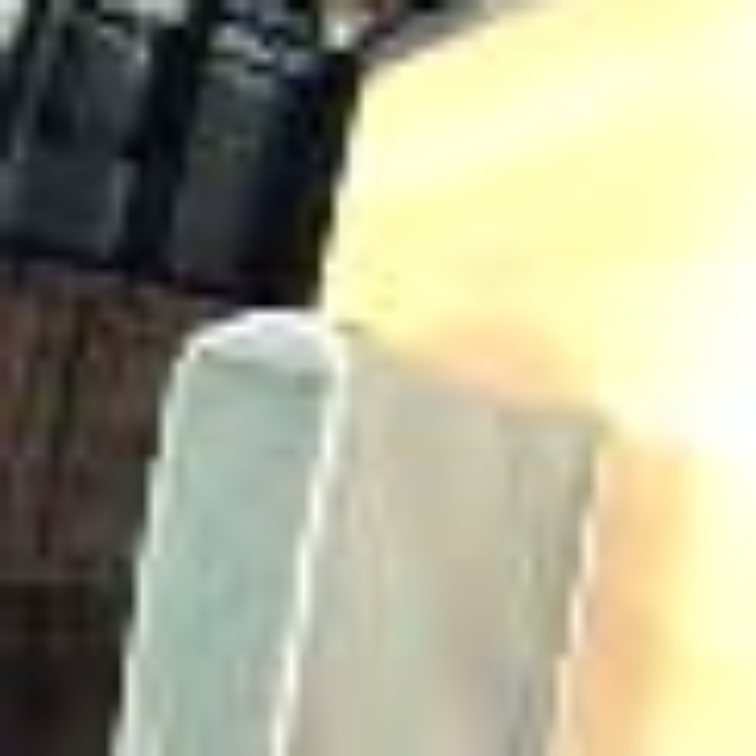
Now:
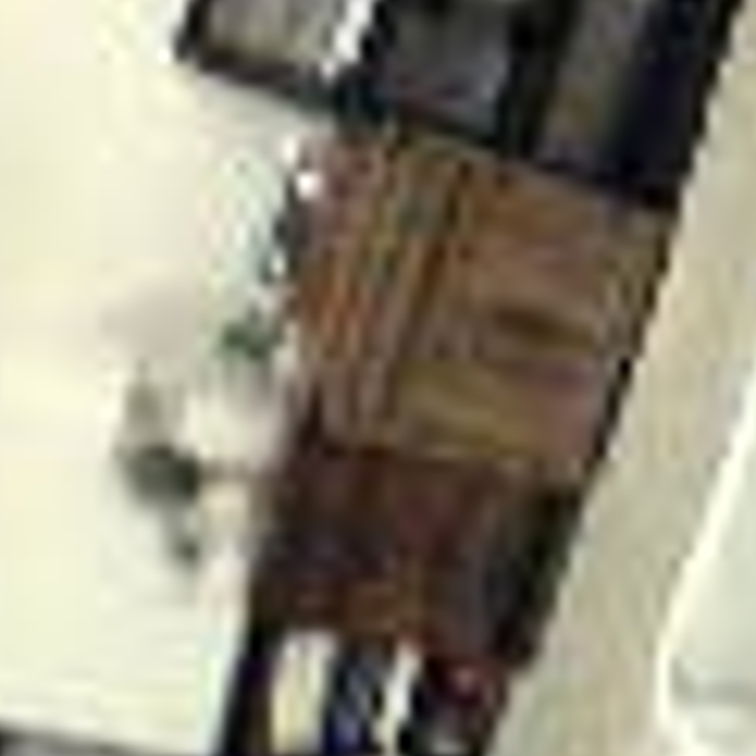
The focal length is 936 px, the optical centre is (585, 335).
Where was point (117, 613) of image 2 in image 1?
out of view
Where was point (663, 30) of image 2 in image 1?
[283, 133]
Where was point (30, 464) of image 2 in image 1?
out of view
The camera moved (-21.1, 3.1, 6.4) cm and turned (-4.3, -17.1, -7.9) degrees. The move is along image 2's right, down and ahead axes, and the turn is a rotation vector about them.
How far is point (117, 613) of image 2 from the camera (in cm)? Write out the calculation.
Match in image 1: out of view, so can't triangulate
Depth by eye: about 246.0 cm
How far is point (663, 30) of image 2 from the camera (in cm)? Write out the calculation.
Match in image 1: (283, 133)
Lens distortion: too large to triangulate
Depth by eye: about 297.9 cm
